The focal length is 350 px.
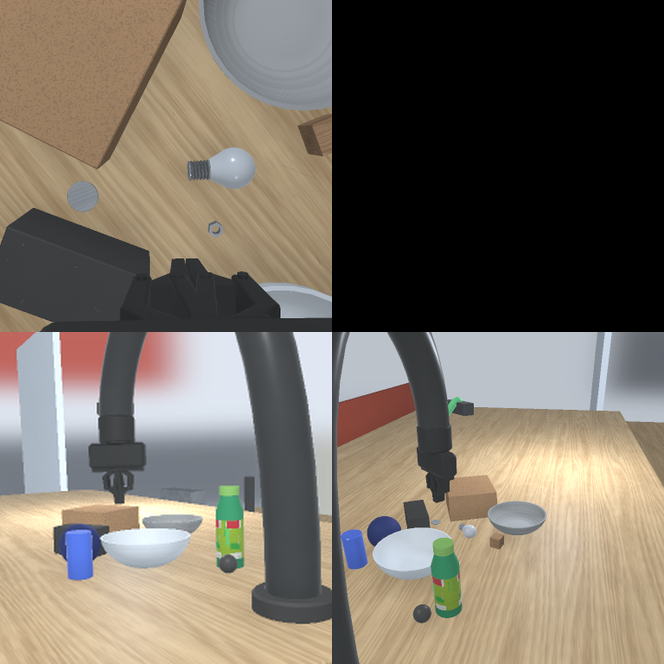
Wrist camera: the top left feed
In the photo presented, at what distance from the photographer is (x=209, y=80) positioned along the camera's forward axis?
0.246 metres

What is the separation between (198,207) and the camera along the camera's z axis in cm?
25.6

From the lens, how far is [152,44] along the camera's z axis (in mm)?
180

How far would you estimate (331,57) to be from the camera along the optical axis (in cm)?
24.1

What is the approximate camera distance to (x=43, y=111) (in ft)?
0.592

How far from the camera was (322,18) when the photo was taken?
0.241 metres

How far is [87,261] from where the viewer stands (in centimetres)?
20.6

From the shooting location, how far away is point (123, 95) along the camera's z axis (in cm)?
18.2
